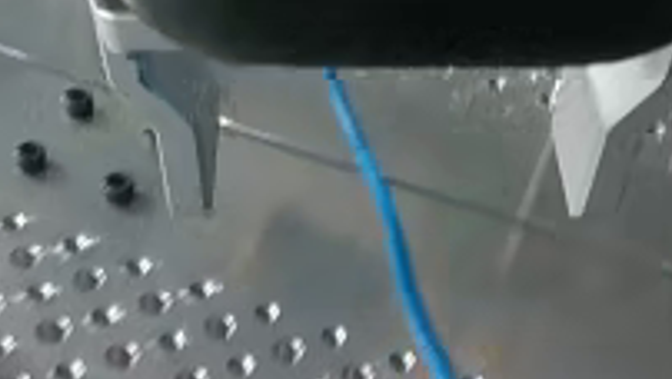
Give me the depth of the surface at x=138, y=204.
31.1 cm
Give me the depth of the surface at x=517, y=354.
29.1 cm
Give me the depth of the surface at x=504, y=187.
34.0 cm
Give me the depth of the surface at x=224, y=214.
31.3 cm
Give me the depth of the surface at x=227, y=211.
31.4 cm
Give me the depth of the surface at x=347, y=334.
28.6 cm
